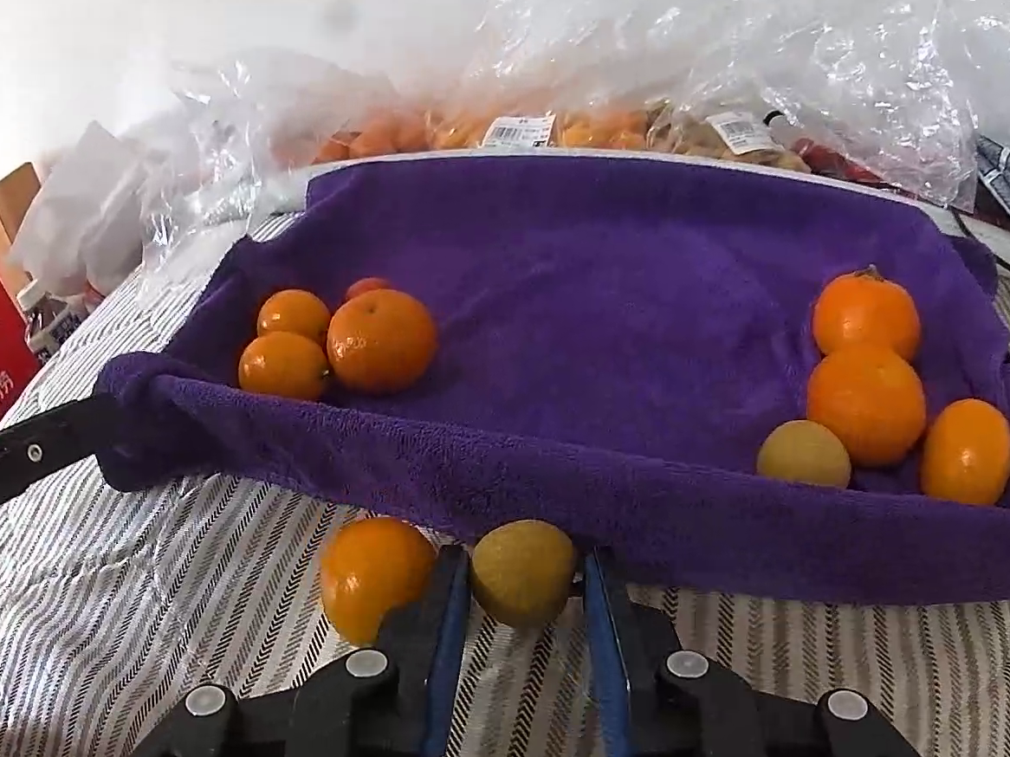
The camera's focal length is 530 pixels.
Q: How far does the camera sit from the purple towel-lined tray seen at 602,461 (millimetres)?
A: 123 mm
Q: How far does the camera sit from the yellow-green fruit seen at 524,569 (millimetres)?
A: 109 mm
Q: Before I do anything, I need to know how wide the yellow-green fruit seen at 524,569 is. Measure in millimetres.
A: 22 mm
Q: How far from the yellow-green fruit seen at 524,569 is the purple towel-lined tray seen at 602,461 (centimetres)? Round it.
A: 3 cm
